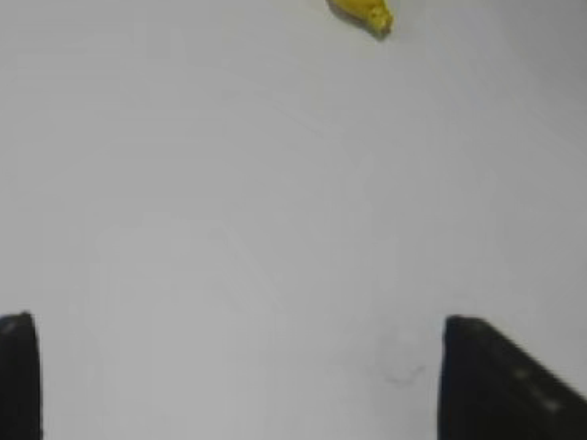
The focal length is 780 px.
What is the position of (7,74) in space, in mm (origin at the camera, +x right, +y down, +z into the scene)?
(-163, -83, 432)

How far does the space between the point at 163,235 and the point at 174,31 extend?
137 mm

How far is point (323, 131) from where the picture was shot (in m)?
0.410

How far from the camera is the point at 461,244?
37.6 cm

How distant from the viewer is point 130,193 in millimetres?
390

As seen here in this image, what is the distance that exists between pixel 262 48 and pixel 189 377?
7.63 inches

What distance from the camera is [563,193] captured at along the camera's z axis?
0.391m

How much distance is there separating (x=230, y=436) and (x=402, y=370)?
0.078 meters

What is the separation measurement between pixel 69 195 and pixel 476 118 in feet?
0.698

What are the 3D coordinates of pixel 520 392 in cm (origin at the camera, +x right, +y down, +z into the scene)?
(2.6, 2.0, 9.7)

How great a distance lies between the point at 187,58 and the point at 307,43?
68 millimetres

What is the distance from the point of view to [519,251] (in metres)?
0.374

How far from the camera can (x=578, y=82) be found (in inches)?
16.81

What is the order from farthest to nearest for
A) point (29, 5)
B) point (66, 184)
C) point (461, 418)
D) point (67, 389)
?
point (29, 5) > point (66, 184) > point (67, 389) > point (461, 418)

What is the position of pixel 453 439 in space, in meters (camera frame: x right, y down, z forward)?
(0.022, 0.031, 0.117)

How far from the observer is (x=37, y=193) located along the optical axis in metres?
0.391

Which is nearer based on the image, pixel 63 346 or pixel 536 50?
pixel 63 346

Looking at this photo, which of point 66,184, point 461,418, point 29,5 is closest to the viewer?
point 461,418

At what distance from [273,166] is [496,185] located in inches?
4.29

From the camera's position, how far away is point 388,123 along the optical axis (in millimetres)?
412

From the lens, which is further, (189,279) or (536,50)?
(536,50)

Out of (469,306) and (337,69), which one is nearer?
(469,306)

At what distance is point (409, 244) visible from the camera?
1.233 ft
